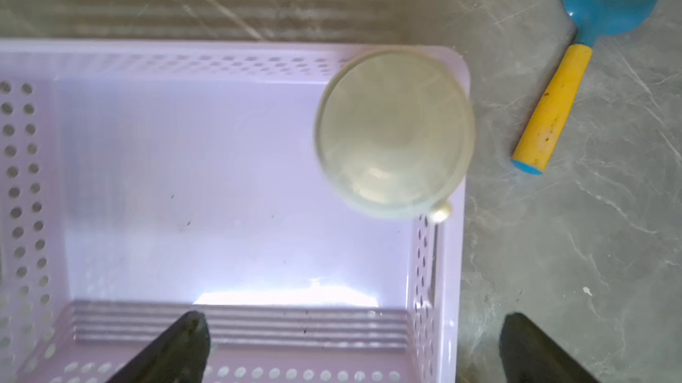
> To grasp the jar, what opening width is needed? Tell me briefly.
Looks like 6.4 cm.
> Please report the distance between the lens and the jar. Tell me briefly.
Approximately 12.5 cm.
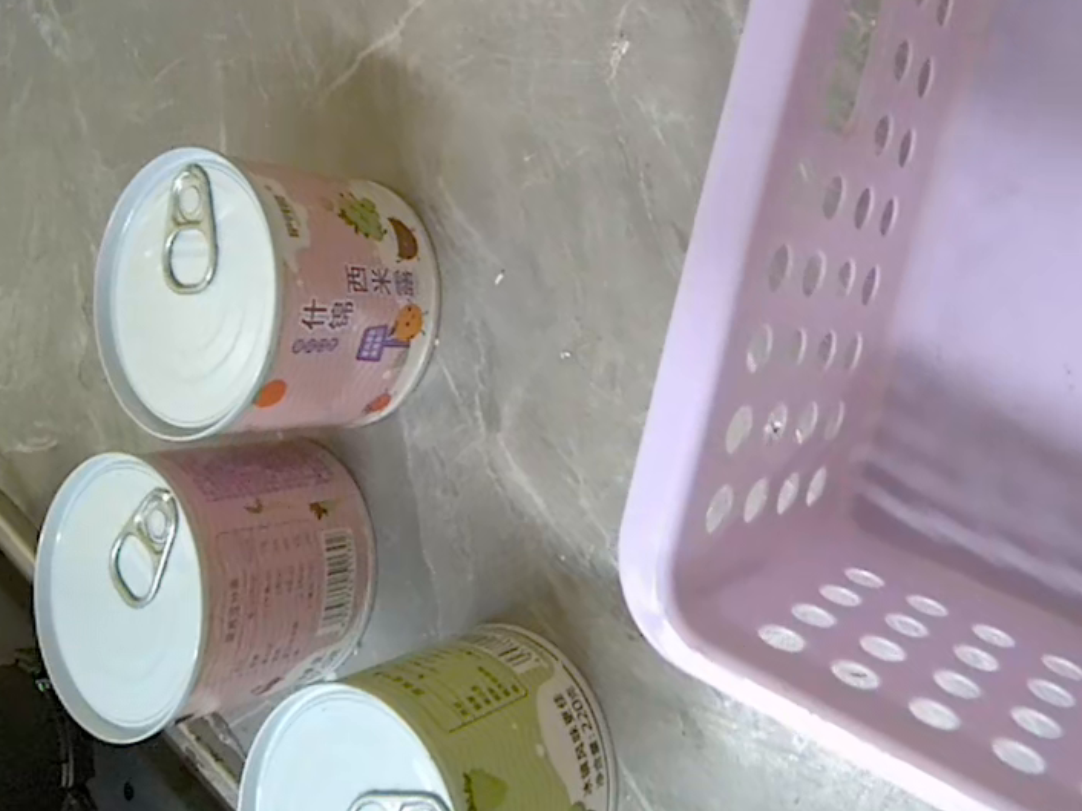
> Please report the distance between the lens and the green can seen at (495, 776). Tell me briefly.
Approximately 24.6 cm.
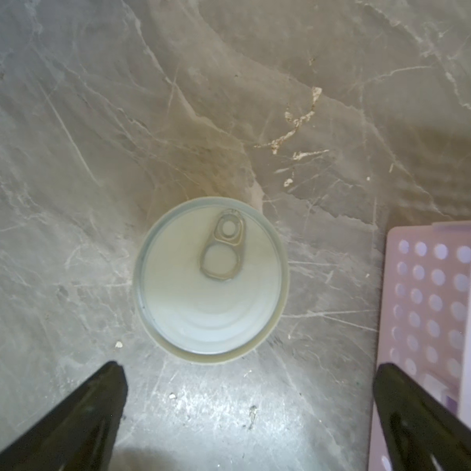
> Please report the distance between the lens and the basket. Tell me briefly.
Approximately 16.3 cm.
